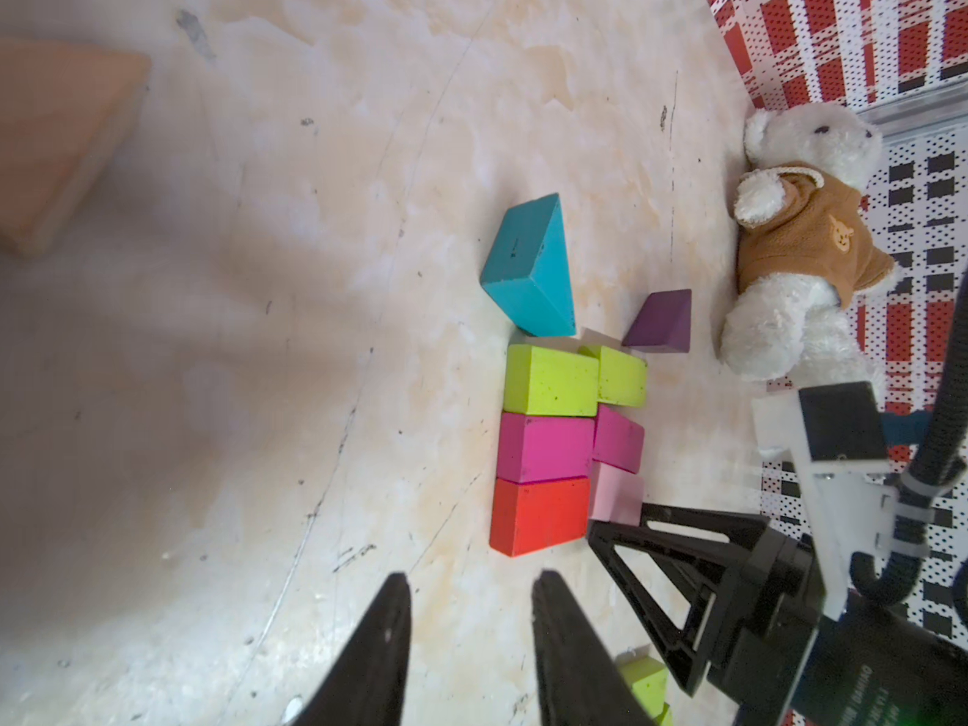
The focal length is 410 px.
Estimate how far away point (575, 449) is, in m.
0.210
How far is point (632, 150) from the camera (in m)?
0.279
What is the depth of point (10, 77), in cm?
6.7
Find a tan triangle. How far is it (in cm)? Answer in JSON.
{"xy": [5, 118], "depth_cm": 6.7}
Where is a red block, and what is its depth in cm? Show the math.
Position in the image: (539, 513)
Endpoints: (538, 482), (540, 549)
Size in the image = √((540 − 538)² + (549 − 482)²) = 67 px
Actual size ≈ 3.0 cm
Distance = focal length × actual size ÷ size in the image = 410 × 3.0 ÷ 67 = 18.4 cm
